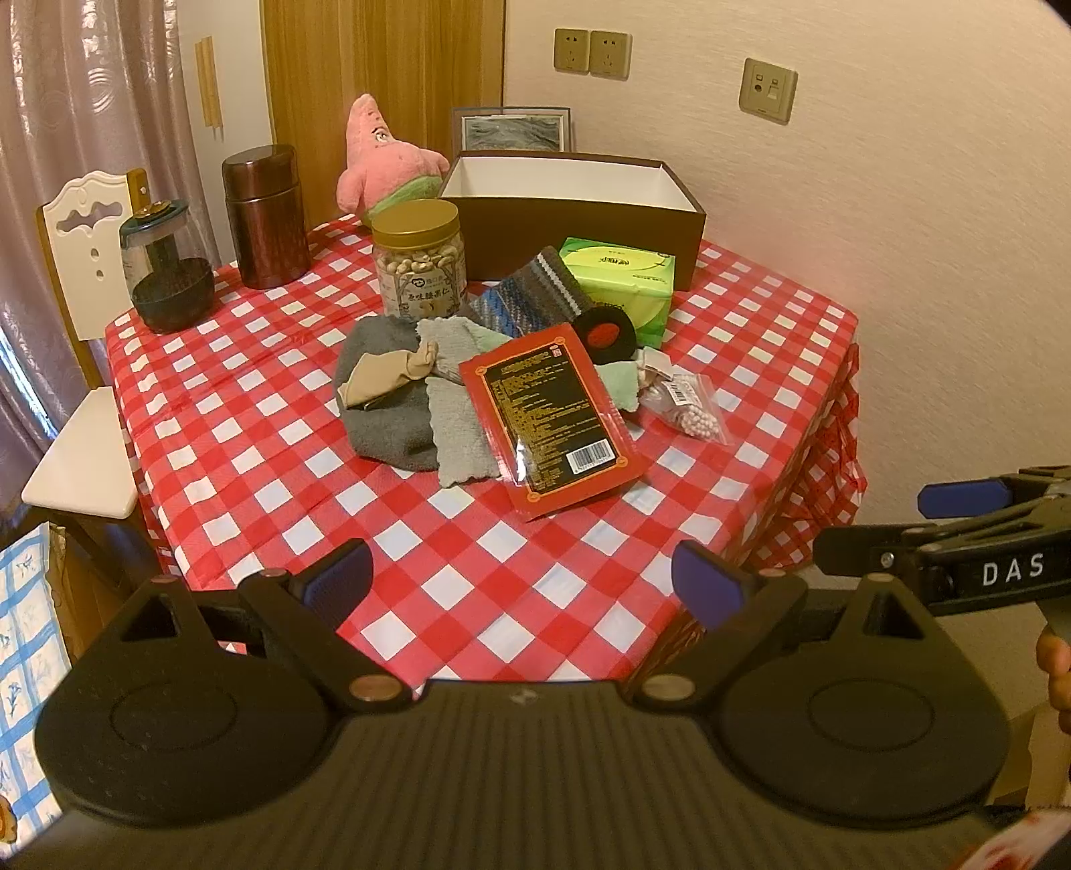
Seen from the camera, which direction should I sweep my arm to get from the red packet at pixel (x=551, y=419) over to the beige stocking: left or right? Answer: Left
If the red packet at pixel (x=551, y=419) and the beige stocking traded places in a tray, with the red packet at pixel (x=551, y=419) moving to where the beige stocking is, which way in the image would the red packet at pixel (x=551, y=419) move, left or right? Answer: Left
